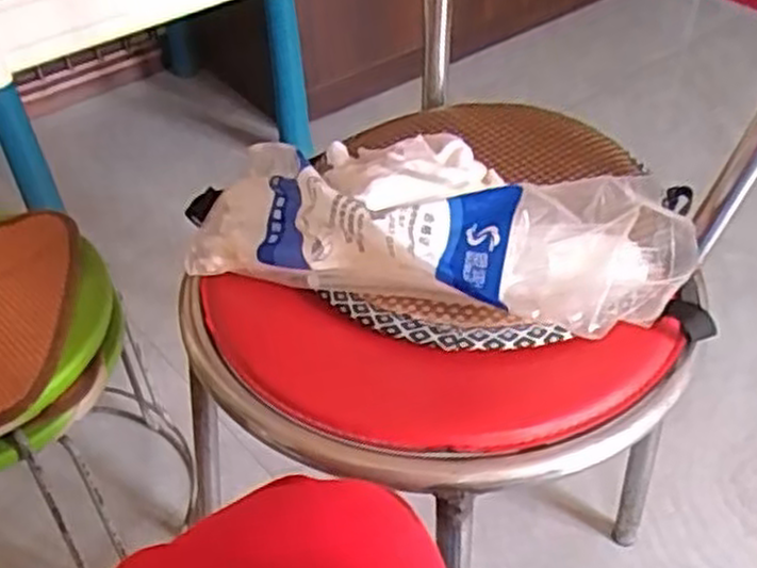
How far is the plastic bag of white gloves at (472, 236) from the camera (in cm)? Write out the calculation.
Opposite edges: (226, 190), (696, 268)
Physical size ≈ 33.9 cm
Size in the image = √((696 - 226)² + (268 - 190)²) = 476 px
Focal length ≈ 820 px
Distance from the camera = focal length · physical size / size in the image = 820 · 33.9 / 476 = 58.4 cm
